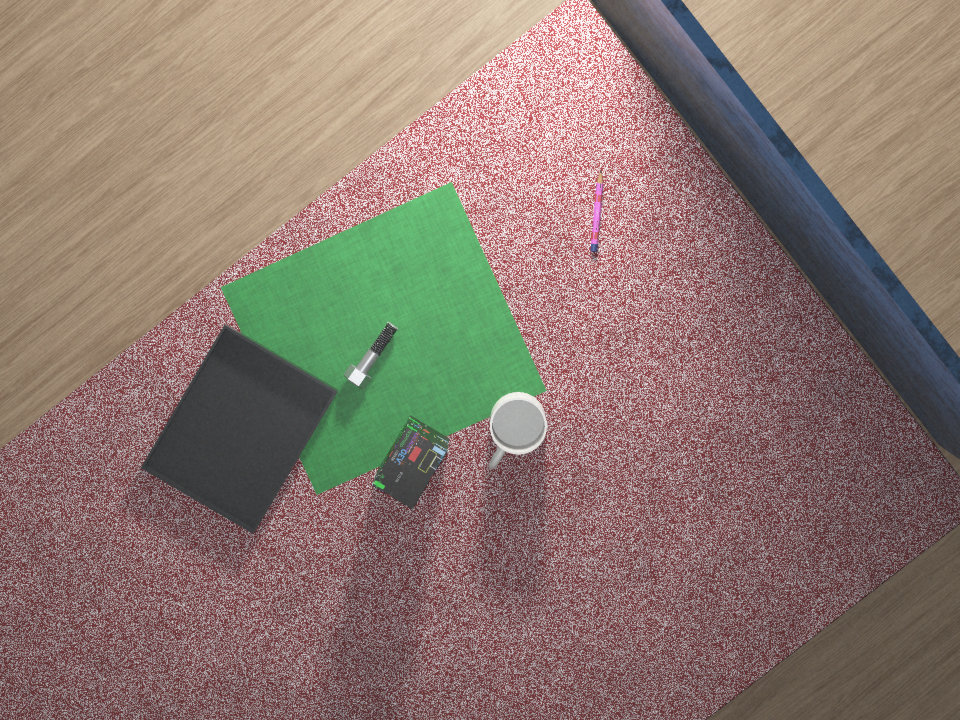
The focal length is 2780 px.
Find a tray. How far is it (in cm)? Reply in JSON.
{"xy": [239, 428], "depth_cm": 396.2}
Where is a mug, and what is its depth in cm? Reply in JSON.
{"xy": [516, 425], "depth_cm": 395.8}
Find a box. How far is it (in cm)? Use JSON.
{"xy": [411, 462], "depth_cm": 379.7}
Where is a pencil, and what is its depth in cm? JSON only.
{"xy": [597, 214], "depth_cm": 392.9}
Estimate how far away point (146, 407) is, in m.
3.96
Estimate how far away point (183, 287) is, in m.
4.60
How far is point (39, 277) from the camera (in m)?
4.60
